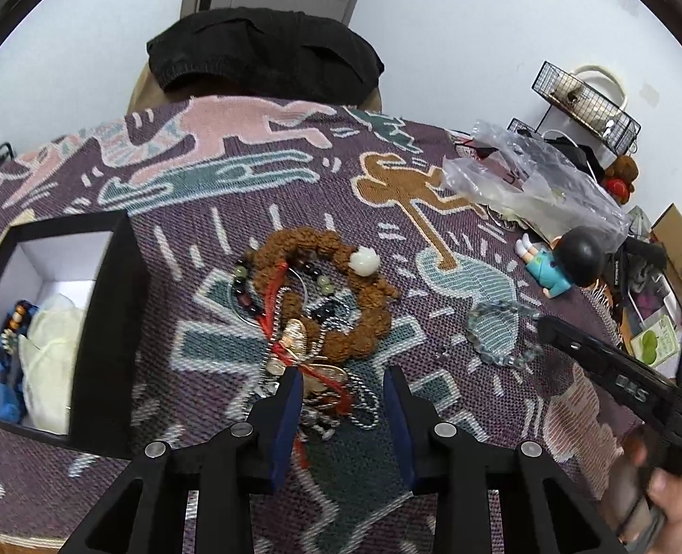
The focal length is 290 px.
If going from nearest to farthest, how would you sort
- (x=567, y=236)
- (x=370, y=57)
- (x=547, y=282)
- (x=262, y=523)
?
(x=262, y=523) < (x=567, y=236) < (x=547, y=282) < (x=370, y=57)

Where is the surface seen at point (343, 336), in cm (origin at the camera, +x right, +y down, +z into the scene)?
(0.1, 3.2, 15.8)

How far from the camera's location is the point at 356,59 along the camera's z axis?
1.553 ft

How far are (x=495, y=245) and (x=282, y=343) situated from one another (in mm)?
261

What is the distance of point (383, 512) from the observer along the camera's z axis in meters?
0.11

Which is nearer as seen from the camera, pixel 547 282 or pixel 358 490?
pixel 358 490

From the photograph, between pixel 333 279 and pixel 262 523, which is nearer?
pixel 262 523

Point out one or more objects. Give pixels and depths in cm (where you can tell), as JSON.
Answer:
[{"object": "black box", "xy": [109, 328], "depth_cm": 10.2}, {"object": "pale blue-grey bead bracelet", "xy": [501, 328]}, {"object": "brown seed-bead bracelet", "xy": [343, 267]}, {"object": "black garment", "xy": [262, 56], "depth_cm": 43.1}]

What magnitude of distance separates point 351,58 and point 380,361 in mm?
570

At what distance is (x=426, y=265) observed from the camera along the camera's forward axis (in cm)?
23.8

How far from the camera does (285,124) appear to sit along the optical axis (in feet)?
1.13

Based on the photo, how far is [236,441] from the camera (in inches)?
2.64

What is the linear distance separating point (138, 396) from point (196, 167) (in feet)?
0.71

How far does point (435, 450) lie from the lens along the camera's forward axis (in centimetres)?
6.6

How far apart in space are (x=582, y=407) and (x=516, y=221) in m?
0.25

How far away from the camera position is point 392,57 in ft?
3.37

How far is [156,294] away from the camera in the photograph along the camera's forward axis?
0.525 feet

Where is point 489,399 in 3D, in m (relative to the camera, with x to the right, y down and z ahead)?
(0.103, 0.083, 0.172)
